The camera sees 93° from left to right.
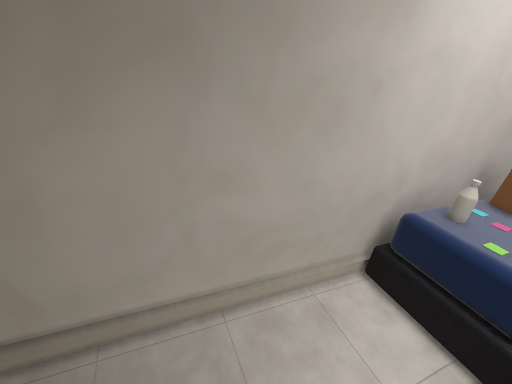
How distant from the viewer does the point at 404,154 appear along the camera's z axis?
48.86 inches

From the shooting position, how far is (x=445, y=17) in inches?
37.77

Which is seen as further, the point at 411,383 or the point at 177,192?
the point at 411,383

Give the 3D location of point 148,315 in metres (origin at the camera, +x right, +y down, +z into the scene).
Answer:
(-0.441, 0.507, 0.995)

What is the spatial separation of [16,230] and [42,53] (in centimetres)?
49.0

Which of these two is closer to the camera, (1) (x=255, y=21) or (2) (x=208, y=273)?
(1) (x=255, y=21)

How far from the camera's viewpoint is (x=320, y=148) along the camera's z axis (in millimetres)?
1004

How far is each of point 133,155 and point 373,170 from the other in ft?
3.480

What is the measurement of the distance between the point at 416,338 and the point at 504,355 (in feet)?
0.994

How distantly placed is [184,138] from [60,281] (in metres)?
0.639

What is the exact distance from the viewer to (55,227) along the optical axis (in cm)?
73.2

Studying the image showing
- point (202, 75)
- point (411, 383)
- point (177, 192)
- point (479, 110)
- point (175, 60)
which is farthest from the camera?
point (479, 110)

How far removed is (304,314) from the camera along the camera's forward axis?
1.192 meters

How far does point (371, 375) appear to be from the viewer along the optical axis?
97.6 centimetres

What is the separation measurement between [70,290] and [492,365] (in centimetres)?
161.1

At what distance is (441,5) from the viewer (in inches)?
36.49

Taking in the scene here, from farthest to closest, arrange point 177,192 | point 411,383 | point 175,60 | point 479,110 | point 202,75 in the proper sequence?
point 479,110 > point 411,383 > point 177,192 > point 202,75 > point 175,60

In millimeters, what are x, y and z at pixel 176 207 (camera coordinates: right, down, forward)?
(-283, 55, 862)

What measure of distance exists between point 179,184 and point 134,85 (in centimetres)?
32.2

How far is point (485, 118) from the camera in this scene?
1388mm

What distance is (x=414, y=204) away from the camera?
1.499 metres

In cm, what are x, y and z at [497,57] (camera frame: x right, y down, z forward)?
(118.7, -66.1, 119.2)

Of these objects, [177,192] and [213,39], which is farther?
[177,192]
